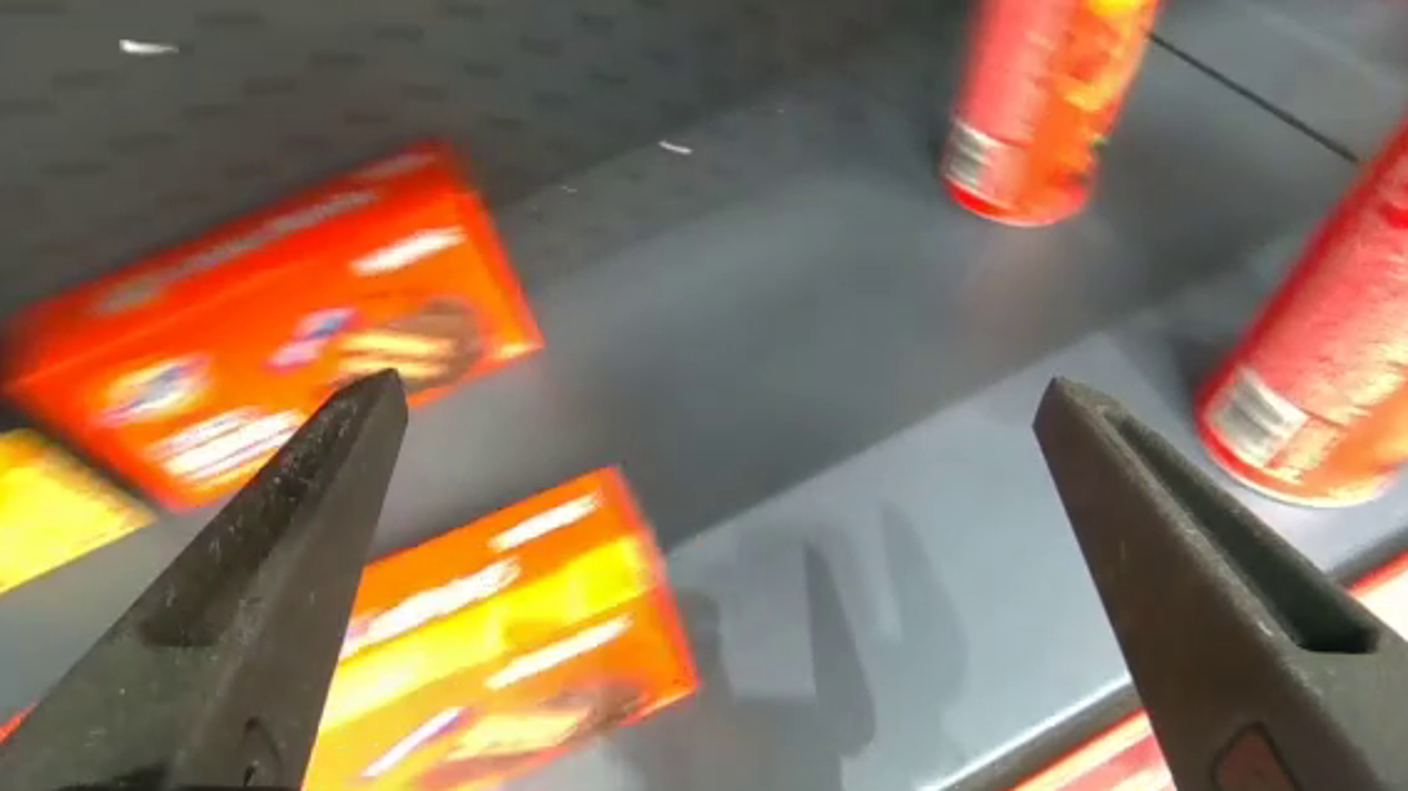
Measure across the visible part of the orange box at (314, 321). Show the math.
Actual size ≈ 18.7 cm
Edge pixels: (59, 429), (499, 244)
Size in the image = √((499 - 59)² + (429 - 244)²) = 477 px
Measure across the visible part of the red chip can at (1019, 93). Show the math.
Actual size ≈ 6.4 cm
Edge pixels: (967, 82), (1115, 113)
Size in the image = √((1115 - 967)² + (113 - 82)²) = 151 px
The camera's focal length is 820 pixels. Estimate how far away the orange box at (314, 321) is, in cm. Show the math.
Depth = focal length · actual size / size in the image = 820 · 18.7 / 477 = 32.1 cm
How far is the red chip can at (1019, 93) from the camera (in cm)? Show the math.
Depth = focal length · actual size / size in the image = 820 · 6.4 / 151 = 34.8 cm
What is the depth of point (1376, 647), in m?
0.08
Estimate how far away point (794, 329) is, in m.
0.38
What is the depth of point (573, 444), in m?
0.36
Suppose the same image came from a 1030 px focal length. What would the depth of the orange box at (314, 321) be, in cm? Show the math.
Depth = focal length · actual size / size in the image = 1030 · 18.7 / 477 = 40.4 cm
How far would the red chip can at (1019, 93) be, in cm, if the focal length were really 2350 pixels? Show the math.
Depth = focal length · actual size / size in the image = 2350 · 6.4 / 151 = 99.6 cm
